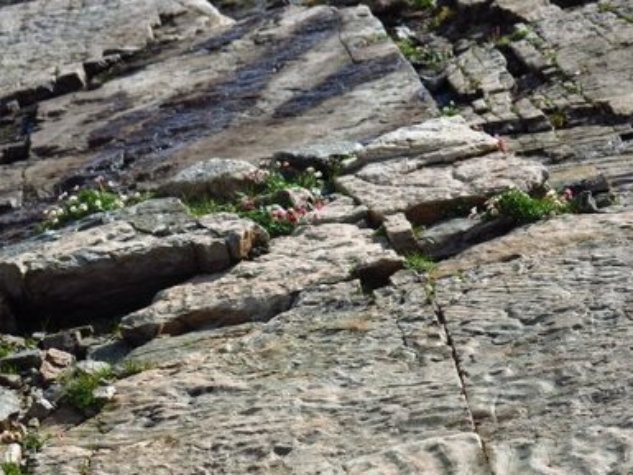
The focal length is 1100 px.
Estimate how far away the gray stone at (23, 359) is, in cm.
624.6
